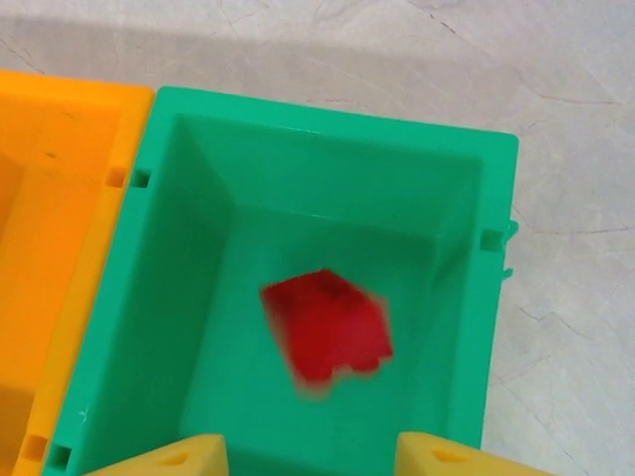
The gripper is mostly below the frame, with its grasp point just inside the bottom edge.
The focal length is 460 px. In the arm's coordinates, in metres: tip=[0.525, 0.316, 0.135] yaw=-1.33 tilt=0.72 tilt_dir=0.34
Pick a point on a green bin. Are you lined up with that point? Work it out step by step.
Green bin: pixel (331, 118)
Going straight down, the gripper lands at: (333, 429)
Error right in the picture: about 0.006 m
Error up in the picture: about 0.099 m
Picture right, in the arm's axes = (cos(yaw), sin(yaw)) = (cos(-1.33), sin(-1.33)) = (0.238, -0.971)
Picture up, in the arm's axes = (-sin(yaw), cos(yaw)) = (0.971, 0.238)
Move = error right * picture right + error up * picture up = 0.006 * (0.238, -0.971) + 0.099 * (0.971, 0.238) = (0.098, 0.018) m
Target = tip + move = (0.525, 0.316) + (0.098, 0.018) = (0.623, 0.334) m
Length of the move = sqrt(0.098^2 + 0.018^2) = 0.100 m
Lined up (within 0.02 m)? 0.100 >= 0.02, so no
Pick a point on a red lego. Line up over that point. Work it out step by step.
Red lego: pixel (325, 323)
Going straight down, the gripper lands at: (333, 429)
Error right in the picture: about -0.001 m
Error up in the picture: about 0.042 m
Picture right, in the arm's axes = (cos(yaw), sin(yaw)) = (cos(-1.33), sin(-1.33)) = (0.238, -0.971)
Picture up, in the arm's axes = (-sin(yaw), cos(yaw)) = (0.971, 0.238)
Move = error right * picture right + error up * picture up = -0.001 * (0.238, -0.971) + 0.042 * (0.971, 0.238) = (0.041, 0.011) m
Target = tip + move = (0.525, 0.316) + (0.041, 0.011) = (0.566, 0.327) m
Length of the move = sqrt(0.041^2 + 0.011^2) = 0.042 m
Lined up before the move (within 0.02 m)? 0.042 >= 0.02, so no
